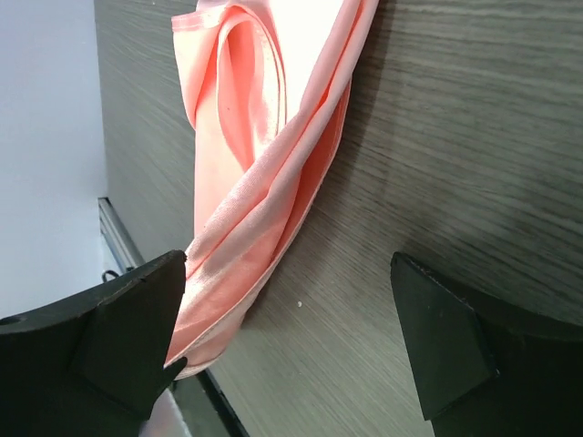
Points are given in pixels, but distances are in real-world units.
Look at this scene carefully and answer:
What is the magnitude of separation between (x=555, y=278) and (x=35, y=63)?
0.673 meters

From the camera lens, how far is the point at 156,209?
41.5cm

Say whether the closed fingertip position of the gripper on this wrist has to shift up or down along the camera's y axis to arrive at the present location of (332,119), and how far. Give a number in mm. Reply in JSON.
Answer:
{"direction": "up", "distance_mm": 59}

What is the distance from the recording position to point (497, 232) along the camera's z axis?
0.119 metres

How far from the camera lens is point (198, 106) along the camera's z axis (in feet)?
0.779

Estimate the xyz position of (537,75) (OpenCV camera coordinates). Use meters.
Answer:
(0.071, -0.042, 0.103)

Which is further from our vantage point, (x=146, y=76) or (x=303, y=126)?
(x=146, y=76)

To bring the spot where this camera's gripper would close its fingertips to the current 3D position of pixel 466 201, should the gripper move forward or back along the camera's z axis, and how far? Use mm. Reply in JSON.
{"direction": "back", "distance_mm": 24}

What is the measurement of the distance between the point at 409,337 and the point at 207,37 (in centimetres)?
18.7

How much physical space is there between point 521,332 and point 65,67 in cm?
67.5

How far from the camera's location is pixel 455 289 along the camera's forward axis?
3.96 inches

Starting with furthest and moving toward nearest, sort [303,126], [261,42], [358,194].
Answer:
1. [261,42]
2. [358,194]
3. [303,126]

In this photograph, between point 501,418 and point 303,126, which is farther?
point 303,126

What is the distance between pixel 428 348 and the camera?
109 millimetres

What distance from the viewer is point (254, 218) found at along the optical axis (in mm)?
153

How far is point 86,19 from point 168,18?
13.19 inches

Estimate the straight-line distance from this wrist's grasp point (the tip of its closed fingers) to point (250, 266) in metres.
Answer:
0.038

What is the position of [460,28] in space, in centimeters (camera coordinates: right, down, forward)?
(5.6, -6.3, 11.7)

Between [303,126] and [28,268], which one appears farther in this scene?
[28,268]

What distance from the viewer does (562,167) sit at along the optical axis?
0.333ft

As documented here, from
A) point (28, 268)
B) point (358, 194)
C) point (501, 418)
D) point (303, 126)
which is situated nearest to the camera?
point (501, 418)

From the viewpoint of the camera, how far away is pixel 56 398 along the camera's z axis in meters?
0.070

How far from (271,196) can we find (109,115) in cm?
47.5

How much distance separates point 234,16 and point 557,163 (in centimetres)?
16.1

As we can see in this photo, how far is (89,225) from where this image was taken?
706 millimetres

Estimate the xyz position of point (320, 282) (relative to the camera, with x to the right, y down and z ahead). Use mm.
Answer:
(15, 36, 198)

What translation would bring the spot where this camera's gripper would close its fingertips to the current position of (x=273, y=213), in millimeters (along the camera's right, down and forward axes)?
(-6, -20, 9)
